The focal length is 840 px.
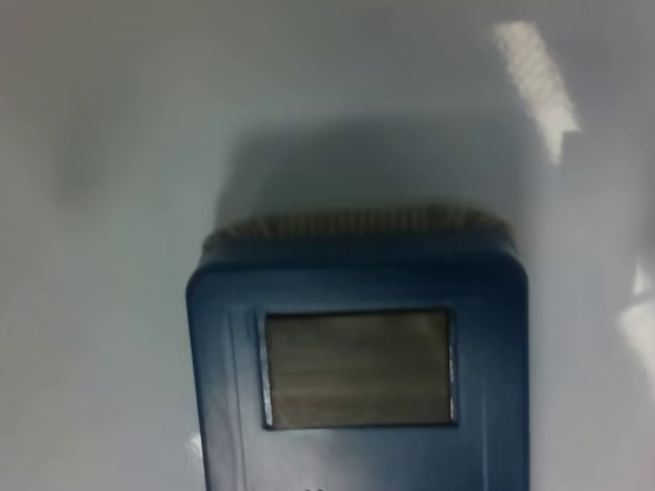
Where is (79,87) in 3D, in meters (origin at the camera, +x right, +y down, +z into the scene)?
(-0.046, -0.029, 0.155)

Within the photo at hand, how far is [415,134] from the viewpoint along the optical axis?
154mm

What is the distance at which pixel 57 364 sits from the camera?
169 millimetres

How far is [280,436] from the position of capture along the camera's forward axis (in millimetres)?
144

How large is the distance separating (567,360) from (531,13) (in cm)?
6.6

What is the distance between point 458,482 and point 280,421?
3.2cm

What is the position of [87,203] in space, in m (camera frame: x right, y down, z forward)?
(-0.046, -0.008, 0.160)

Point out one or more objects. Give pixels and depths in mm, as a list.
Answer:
- eraser (361, 385): 141 mm

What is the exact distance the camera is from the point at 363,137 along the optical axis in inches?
6.10

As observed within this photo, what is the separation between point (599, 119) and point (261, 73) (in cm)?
6.1

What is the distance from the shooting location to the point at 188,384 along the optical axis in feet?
0.553

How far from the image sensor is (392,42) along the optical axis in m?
0.150

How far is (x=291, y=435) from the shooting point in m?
0.144

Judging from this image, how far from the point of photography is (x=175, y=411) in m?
0.170

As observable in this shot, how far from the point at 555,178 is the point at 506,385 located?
0.133 ft
